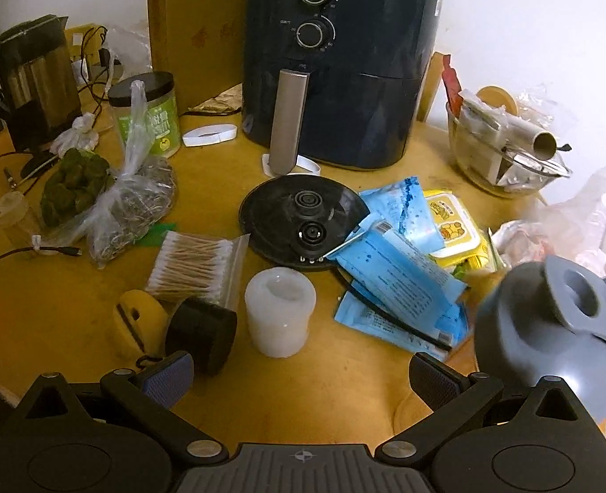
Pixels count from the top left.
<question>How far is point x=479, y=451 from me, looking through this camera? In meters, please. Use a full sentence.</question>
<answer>The distance from the camera to point x=479, y=451 is 0.050 m.</answer>
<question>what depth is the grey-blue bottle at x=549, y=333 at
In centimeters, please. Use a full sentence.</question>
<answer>The z-distance from the camera to the grey-blue bottle at x=549, y=333 is 9.5 cm.</answer>
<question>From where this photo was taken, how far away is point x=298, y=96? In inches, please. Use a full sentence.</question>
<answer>The z-distance from the camera to point x=298, y=96 is 13.5 in.</answer>
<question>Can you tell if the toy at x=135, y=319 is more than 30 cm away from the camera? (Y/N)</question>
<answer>N</answer>
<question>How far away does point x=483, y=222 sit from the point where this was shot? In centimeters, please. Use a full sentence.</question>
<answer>Point x=483, y=222 sits 39.8 cm from the camera.</answer>
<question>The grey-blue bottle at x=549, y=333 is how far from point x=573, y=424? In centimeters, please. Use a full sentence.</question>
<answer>The distance from point x=573, y=424 to the grey-blue bottle at x=549, y=333 is 5.3 cm.</answer>
